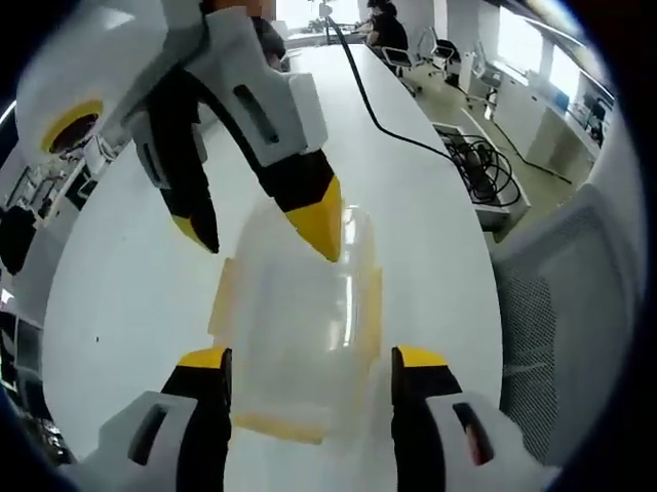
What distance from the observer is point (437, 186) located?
0.269m

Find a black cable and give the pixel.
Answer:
(395, 133)

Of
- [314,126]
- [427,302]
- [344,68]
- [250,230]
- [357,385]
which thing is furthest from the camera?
[344,68]

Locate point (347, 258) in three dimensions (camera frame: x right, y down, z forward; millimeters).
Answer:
(27, 11, 234)

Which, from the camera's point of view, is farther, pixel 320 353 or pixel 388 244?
pixel 388 244

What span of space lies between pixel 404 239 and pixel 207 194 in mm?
203

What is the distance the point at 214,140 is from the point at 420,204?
45.3 centimetres

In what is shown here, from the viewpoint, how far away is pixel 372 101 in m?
0.413

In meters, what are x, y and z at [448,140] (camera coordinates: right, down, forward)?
(0.340, -0.293, 0.465)

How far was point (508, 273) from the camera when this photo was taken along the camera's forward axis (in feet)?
0.622

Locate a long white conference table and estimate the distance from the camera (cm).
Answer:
(431, 236), 23.3 cm

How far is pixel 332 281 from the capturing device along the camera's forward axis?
8.78 inches

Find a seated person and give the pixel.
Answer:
(385,26)

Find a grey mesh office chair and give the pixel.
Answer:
(559, 318)

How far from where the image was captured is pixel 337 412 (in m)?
0.159

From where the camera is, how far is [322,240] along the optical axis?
0.100m

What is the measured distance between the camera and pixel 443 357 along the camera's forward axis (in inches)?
6.65

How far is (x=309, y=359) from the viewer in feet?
0.615

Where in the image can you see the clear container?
(298, 328)

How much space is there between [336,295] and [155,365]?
0.842 feet

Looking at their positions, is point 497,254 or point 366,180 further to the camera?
point 366,180

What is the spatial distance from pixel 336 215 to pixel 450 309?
0.176 meters
